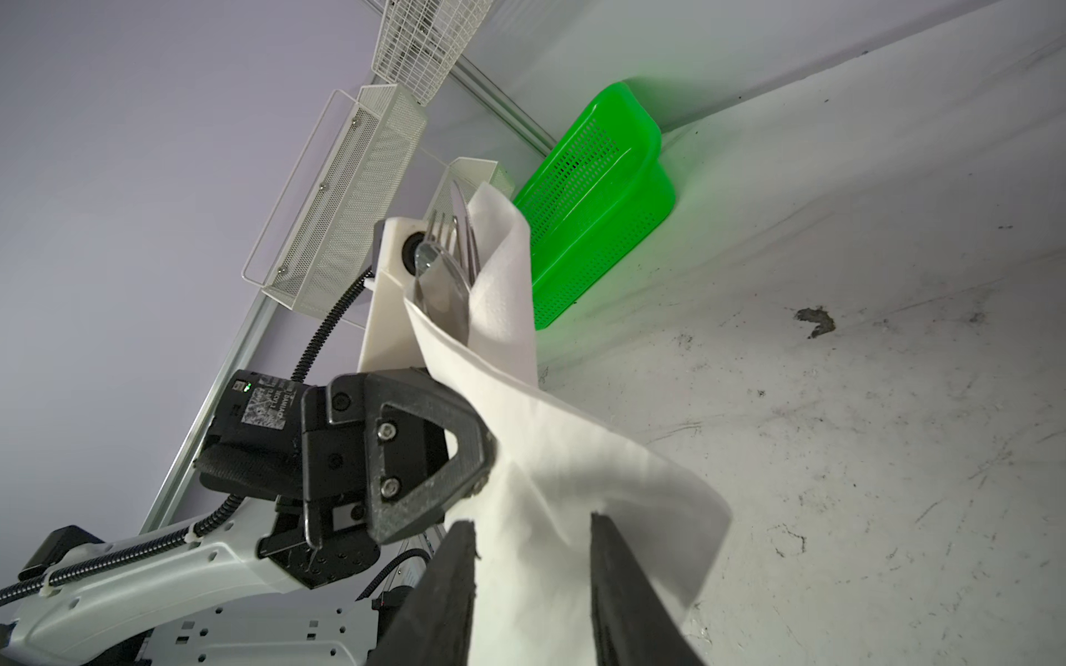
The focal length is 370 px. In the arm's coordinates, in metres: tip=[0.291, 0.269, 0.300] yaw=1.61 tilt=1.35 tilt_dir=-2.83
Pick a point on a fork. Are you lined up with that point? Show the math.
Fork: at (452, 241)
Going straight down, the gripper lands at: (551, 543)
Gap right in the image ≈ -0.006 m
Gap up in the image ≈ 0.098 m
Image right, in the arm's axes = (cos(yaw), sin(yaw)) = (cos(1.61), sin(1.61)) = (-0.039, 0.999)
Image up, in the arm's axes = (-sin(yaw), cos(yaw)) = (-0.999, -0.039)
Move = gap right · image right + gap up · image up = -0.006 · (-0.039, 0.999) + 0.098 · (-0.999, -0.039) = (-0.098, -0.010) m
Goal = tip + move = (0.291, 0.269) + (-0.098, -0.010) = (0.193, 0.259) m
Distance to move = √((-0.098)² + (-0.010)²) = 0.099 m
Lined up (within 0.02 m)? 0.099 ≥ 0.02, so no
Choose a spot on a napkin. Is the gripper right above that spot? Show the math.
Napkin: at (576, 461)
Going straight down, the gripper lands at: (551, 543)
Gap right in the image ≈ 0.019 m
Gap up in the image ≈ 0.012 m
Image right, in the arm's axes = (cos(yaw), sin(yaw)) = (cos(1.61), sin(1.61)) = (-0.039, 0.999)
Image up, in the arm's axes = (-sin(yaw), cos(yaw)) = (-0.999, -0.039)
Move = gap right · image right + gap up · image up = 0.019 · (-0.039, 0.999) + 0.012 · (-0.999, -0.039) = (-0.013, 0.019) m
Goal = tip + move = (0.291, 0.269) + (-0.013, 0.019) = (0.278, 0.288) m
Distance to move = √((-0.013)² + 0.019²) = 0.023 m
Lined up (within 0.02 m)? 0.023 ≥ 0.02, so no
